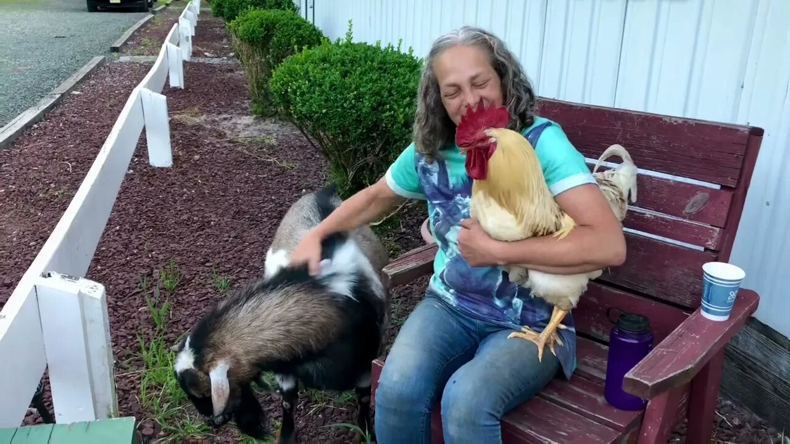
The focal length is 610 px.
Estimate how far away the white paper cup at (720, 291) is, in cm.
194.5
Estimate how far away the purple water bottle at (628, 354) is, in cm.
200.2
